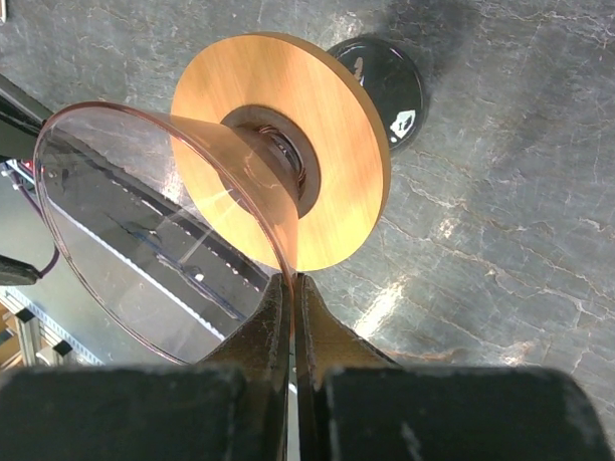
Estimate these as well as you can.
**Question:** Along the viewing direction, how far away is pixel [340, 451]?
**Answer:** 3.0 centimetres.

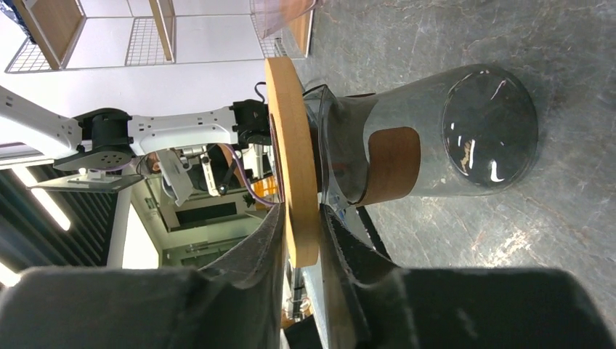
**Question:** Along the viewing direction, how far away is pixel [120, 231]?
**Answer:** 437.2 centimetres.

